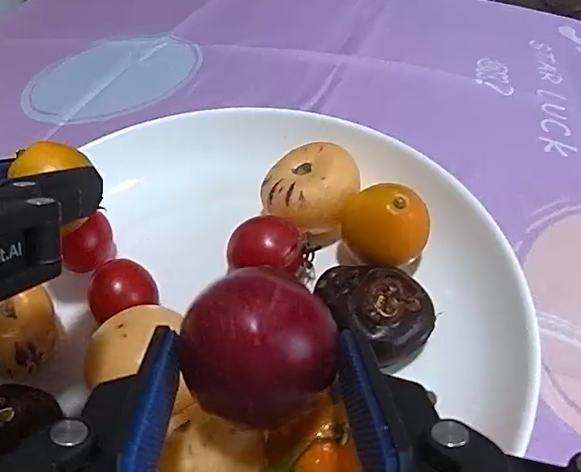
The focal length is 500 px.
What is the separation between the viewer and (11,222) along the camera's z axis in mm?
89

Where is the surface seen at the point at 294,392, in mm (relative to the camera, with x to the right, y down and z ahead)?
(1, 36, 111)

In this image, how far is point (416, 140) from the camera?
0.30 metres

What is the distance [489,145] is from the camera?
0.982 feet

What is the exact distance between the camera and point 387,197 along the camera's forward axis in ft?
0.65

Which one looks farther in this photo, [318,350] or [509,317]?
[509,317]

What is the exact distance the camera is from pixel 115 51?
0.42 metres

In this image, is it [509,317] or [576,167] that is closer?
[509,317]

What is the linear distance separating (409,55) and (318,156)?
0.714 ft

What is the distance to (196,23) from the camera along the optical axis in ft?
1.50

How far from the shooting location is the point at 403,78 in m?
0.36

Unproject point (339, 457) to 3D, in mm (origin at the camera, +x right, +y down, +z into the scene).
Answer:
(14, 63, 129)

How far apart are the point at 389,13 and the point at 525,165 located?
0.25 metres

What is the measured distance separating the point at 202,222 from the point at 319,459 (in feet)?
0.49

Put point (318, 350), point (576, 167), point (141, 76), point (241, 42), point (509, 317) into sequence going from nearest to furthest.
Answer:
point (318, 350)
point (509, 317)
point (576, 167)
point (141, 76)
point (241, 42)

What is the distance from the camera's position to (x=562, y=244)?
0.789 ft

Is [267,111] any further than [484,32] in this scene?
No

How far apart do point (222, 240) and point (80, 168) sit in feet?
0.30

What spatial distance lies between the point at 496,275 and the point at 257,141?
5.63 inches

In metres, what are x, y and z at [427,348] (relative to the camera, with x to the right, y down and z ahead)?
(0.056, 0.046, 0.192)

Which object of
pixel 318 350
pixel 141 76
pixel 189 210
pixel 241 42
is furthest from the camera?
pixel 241 42

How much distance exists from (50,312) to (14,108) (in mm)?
272

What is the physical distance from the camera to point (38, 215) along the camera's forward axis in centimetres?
9.6
